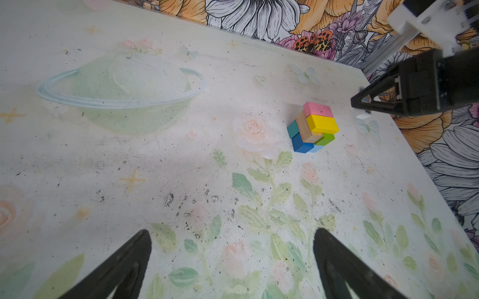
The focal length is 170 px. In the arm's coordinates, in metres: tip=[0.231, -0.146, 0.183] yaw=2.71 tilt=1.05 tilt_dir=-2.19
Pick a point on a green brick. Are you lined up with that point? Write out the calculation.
Green brick: pixel (328, 137)
Where the gripper would land, going straight down: (192, 250)
Gap right in the picture ≈ 0.243 m
Gap up in the picture ≈ 0.185 m
Picture right, in the arm's axes = (cos(yaw), sin(yaw)) = (cos(2.71), sin(2.71)) = (-0.908, 0.418)
Picture up, in the arm's axes = (-sin(yaw), cos(yaw)) = (-0.418, -0.908)
Move = gap right * picture right + gap up * picture up = 0.243 * (-0.908, 0.418) + 0.185 * (-0.418, -0.908) = (-0.298, -0.066) m
Goal = tip + move = (0.231, -0.146) + (-0.298, -0.066) = (-0.067, -0.212) m
Distance to move = sqrt((-0.298)^2 + (-0.066)^2) = 0.305 m
Lined up (within 0.02 m)? 0.305 >= 0.02, so no
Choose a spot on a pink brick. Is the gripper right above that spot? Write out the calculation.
Pink brick: pixel (316, 109)
Where the gripper would land, going straight down: (192, 250)
Gap right in the picture ≈ 0.214 m
Gap up in the picture ≈ 0.233 m
Picture right, in the arm's axes = (cos(yaw), sin(yaw)) = (cos(2.71), sin(2.71)) = (-0.908, 0.418)
Picture up, in the arm's axes = (-sin(yaw), cos(yaw)) = (-0.418, -0.908)
Move = gap right * picture right + gap up * picture up = 0.214 * (-0.908, 0.418) + 0.233 * (-0.418, -0.908) = (-0.292, -0.122) m
Goal = tip + move = (0.231, -0.146) + (-0.292, -0.122) = (-0.061, -0.268) m
Distance to move = sqrt((-0.292)^2 + (-0.122)^2) = 0.316 m
Lined up (within 0.02 m)? 0.316 >= 0.02, so no
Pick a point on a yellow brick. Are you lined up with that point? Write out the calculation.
Yellow brick: pixel (321, 123)
Where the gripper would land, going straight down: (192, 250)
Gap right in the picture ≈ 0.217 m
Gap up in the picture ≈ 0.199 m
Picture right, in the arm's axes = (cos(yaw), sin(yaw)) = (cos(2.71), sin(2.71)) = (-0.908, 0.418)
Picture up, in the arm's axes = (-sin(yaw), cos(yaw)) = (-0.418, -0.908)
Move = gap right * picture right + gap up * picture up = 0.217 * (-0.908, 0.418) + 0.199 * (-0.418, -0.908) = (-0.280, -0.090) m
Goal = tip + move = (0.231, -0.146) + (-0.280, -0.090) = (-0.049, -0.236) m
Distance to move = sqrt((-0.280)^2 + (-0.090)^2) = 0.294 m
Lined up (within 0.02 m)? 0.294 >= 0.02, so no
